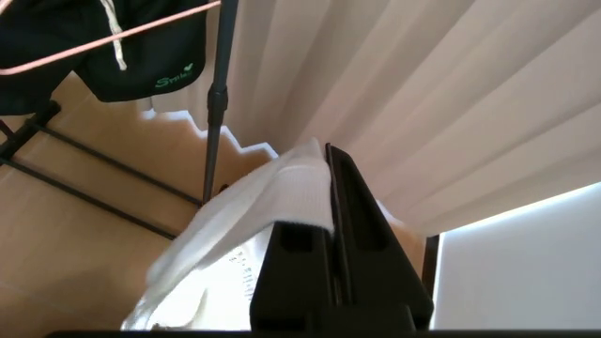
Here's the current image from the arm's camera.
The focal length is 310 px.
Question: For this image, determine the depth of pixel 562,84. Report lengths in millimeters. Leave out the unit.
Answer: 696

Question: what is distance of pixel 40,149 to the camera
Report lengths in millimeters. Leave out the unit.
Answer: 1137

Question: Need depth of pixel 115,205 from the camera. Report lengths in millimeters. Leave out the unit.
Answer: 1130

